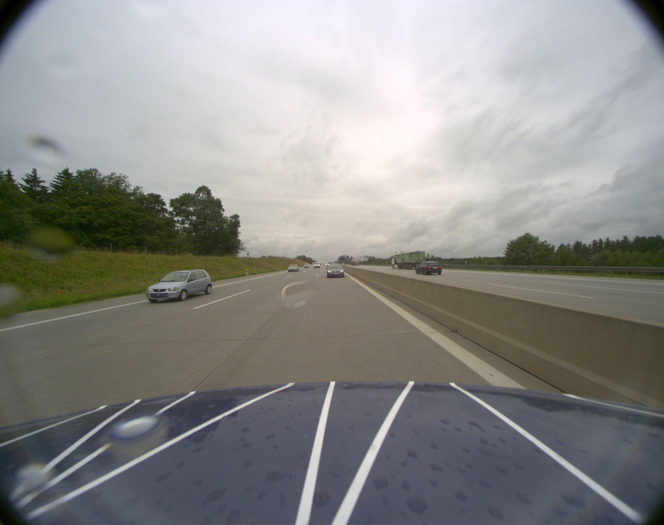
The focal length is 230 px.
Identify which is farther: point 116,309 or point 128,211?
point 128,211

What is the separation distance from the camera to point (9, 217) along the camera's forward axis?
19.4m

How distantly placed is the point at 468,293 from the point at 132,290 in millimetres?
20614

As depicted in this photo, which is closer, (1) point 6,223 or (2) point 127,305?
(2) point 127,305

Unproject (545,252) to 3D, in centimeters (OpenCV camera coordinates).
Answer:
(2819, -162, 3093)

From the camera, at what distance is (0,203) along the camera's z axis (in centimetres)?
1891

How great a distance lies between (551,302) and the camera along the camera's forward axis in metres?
9.19

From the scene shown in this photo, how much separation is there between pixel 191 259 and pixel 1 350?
30383mm

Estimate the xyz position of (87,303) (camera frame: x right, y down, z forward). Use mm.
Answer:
(-12911, 1990, 12257)

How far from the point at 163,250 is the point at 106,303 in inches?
1078

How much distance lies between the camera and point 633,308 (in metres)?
7.95

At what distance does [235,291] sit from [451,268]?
19.8 metres

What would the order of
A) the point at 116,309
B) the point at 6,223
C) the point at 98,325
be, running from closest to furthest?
the point at 98,325 < the point at 116,309 < the point at 6,223

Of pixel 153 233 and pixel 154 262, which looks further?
pixel 153 233

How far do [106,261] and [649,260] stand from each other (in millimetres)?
87663

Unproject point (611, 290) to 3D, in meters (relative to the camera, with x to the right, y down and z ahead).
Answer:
(14.03, 1.28, 11.75)

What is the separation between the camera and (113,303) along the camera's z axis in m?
11.8

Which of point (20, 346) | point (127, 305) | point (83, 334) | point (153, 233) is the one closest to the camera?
point (20, 346)

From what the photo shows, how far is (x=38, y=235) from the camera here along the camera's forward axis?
23248 millimetres

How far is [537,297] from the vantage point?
10.6 m

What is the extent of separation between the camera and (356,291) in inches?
519

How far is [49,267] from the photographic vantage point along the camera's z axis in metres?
15.5

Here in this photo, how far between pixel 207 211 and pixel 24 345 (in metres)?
60.4
